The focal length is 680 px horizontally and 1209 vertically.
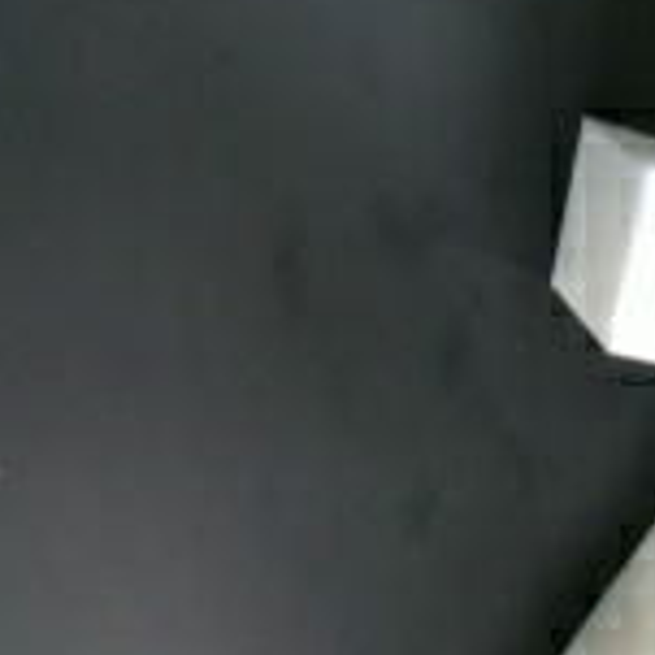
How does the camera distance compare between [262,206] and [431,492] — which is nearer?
[262,206]

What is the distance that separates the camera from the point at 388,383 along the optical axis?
213 mm

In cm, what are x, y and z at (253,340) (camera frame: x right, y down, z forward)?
(-2.2, 0.2, 20.0)

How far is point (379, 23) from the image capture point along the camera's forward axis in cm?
19.2

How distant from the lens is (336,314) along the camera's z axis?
0.673ft

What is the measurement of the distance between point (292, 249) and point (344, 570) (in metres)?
0.064

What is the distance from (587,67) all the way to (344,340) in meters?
0.086

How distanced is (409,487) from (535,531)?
0.159 ft

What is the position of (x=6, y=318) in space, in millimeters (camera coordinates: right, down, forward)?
(-86, -1, 182)

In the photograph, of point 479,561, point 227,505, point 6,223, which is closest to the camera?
point 6,223

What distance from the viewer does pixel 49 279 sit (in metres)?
0.183

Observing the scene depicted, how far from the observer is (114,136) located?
0.181 metres

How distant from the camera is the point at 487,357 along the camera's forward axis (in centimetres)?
22.0

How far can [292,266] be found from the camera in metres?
0.199

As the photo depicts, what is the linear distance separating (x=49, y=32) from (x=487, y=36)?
0.119 m

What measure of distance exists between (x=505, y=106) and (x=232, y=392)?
0.308 ft

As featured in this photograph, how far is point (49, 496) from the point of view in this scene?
0.194 meters

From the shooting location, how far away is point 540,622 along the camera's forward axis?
245 millimetres

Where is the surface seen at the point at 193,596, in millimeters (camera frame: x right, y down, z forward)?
(-42, 47, 211)

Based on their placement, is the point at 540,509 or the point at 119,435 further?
the point at 540,509

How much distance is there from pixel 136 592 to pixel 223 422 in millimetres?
40

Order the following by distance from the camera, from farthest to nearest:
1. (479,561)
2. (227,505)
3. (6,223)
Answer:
(479,561) > (227,505) > (6,223)
